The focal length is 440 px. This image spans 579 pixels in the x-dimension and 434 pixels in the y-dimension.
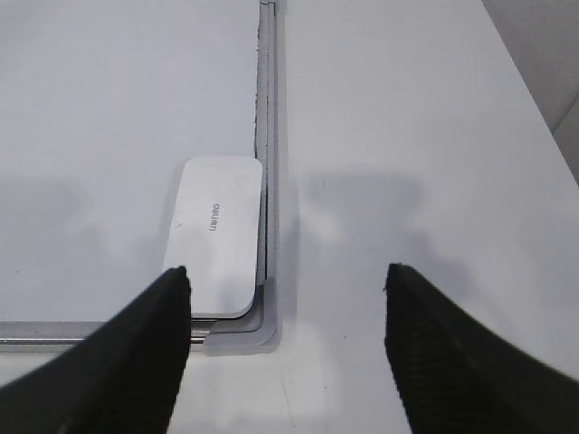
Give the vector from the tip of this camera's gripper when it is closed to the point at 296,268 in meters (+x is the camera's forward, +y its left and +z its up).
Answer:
(0.219, -0.005, -0.027)

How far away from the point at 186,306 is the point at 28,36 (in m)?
0.49

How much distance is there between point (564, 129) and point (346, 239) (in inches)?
24.15

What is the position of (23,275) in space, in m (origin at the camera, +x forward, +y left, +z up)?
(0.316, 0.190, -0.053)

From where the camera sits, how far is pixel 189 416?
0.28 meters

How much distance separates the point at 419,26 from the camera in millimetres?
538

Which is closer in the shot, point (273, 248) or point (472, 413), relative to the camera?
point (472, 413)

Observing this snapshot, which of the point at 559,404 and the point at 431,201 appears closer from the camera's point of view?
the point at 559,404

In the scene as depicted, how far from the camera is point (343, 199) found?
381mm

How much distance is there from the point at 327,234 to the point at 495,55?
31.9 centimetres

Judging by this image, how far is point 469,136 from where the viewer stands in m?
0.43

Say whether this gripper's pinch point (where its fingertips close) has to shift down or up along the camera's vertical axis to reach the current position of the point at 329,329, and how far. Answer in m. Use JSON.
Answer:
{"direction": "down", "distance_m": 0.066}

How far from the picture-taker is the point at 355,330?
0.31m

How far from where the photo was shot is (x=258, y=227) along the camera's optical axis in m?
0.31

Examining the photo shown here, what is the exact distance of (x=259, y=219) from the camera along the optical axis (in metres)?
0.32

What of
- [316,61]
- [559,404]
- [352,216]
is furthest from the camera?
[316,61]

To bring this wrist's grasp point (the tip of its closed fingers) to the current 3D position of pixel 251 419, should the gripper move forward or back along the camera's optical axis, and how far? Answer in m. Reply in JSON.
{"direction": "forward", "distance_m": 0.157}

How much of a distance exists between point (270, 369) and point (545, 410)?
0.26m

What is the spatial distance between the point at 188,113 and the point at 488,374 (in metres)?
0.39

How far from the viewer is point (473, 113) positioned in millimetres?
452

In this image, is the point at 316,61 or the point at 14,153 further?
the point at 316,61

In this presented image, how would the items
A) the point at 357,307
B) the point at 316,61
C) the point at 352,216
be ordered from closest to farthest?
the point at 357,307 → the point at 352,216 → the point at 316,61

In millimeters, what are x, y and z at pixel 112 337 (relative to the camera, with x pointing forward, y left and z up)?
(83, 33, -26)

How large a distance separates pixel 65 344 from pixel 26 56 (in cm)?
32.1

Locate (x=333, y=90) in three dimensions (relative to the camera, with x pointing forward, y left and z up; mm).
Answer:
(463, -43, 114)

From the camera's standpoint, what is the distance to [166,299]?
0.10 metres

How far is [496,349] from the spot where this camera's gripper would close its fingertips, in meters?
0.06
